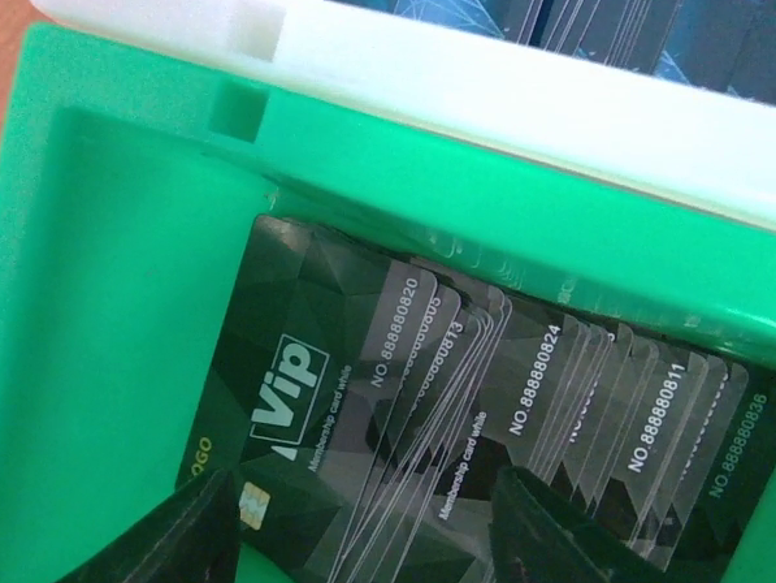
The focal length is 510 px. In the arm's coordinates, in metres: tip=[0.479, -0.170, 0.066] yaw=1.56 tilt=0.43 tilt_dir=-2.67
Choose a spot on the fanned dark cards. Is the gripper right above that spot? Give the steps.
Fanned dark cards: at (373, 389)
Spot straight below the gripper: (391, 444)
Error right in the image ≈ -0.005 m
Error up in the image ≈ 0.013 m
Image right, in the arm's axes = (cos(yaw), sin(yaw)) = (cos(1.56), sin(1.56)) = (0.011, 1.000)
Image up, in the arm's axes = (-sin(yaw), cos(yaw)) = (-1.000, 0.011)
Move = error right * image right + error up * image up = -0.005 * (0.011, 1.000) + 0.013 * (-1.000, 0.011) = (-0.013, -0.005) m
Target = tip + move = (0.479, -0.170) + (-0.013, -0.005) = (0.466, -0.175) m
Length of the move = sqrt((-0.013)^2 + (-0.005)^2) = 0.014 m
Lined up (within 0.02 m)? 0.014 < 0.02, so yes
